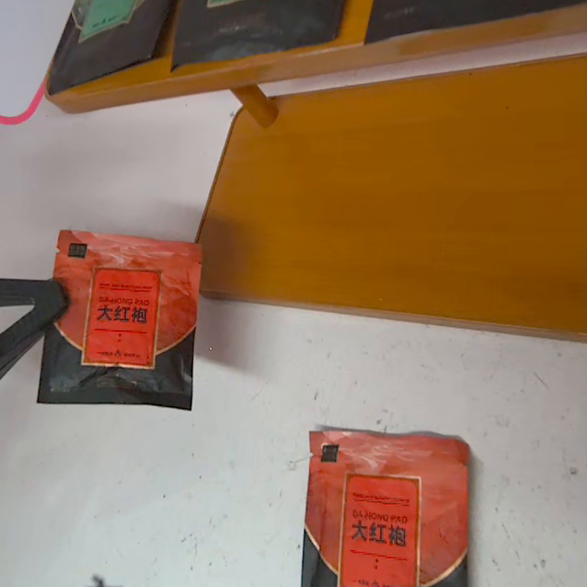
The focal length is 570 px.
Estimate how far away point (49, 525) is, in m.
0.38
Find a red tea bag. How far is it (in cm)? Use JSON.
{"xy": [384, 530], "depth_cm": 26.1}
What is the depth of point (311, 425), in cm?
30.7
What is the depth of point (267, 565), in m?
0.29
